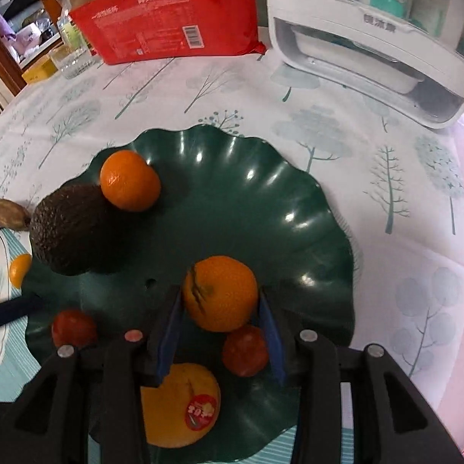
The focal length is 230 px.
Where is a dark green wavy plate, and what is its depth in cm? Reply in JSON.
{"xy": [257, 196], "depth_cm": 15.2}
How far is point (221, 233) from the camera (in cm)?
15.2
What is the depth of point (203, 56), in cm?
26.7
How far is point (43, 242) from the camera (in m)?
0.115
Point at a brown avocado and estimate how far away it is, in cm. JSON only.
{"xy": [74, 227], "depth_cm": 12.0}
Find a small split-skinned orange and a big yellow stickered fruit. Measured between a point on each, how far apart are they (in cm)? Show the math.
Small split-skinned orange: pixel (221, 298), depth ≈ 10.5 cm
Big yellow stickered fruit: pixel (180, 406), depth ≈ 8.0 cm
Difference in the image plane ≈ 4.9 cm
Depth difference = 10.5 − 8.0 = 2.5 cm
Straight-line distance = √(difference in the image plane² + depth difference²) = √(4.9² + 2.5²) = 5.5 cm
